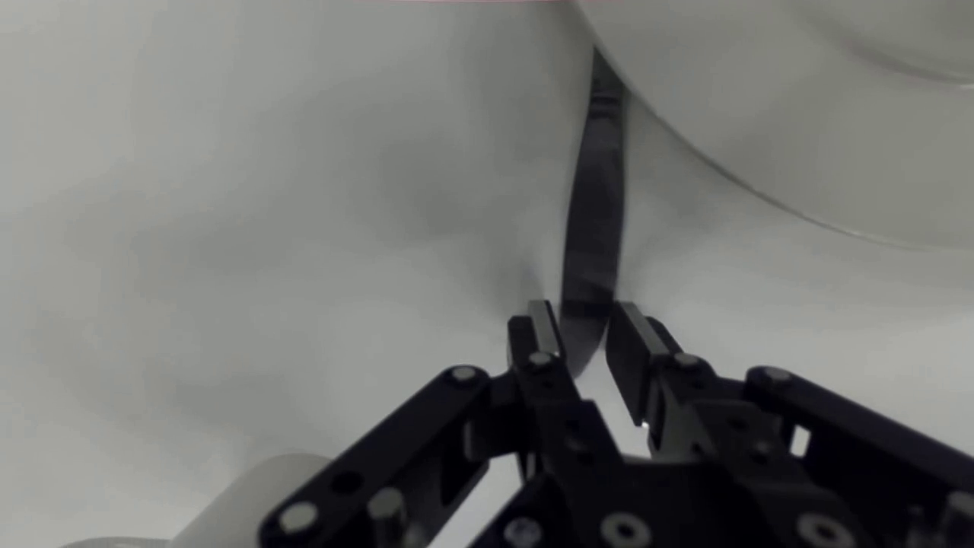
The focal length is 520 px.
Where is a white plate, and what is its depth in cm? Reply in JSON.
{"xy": [791, 190], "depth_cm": 12.8}
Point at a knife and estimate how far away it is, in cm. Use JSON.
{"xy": [595, 205], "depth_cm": 15.6}
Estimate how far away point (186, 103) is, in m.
0.159
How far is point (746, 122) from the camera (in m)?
0.127
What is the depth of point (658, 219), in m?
0.158
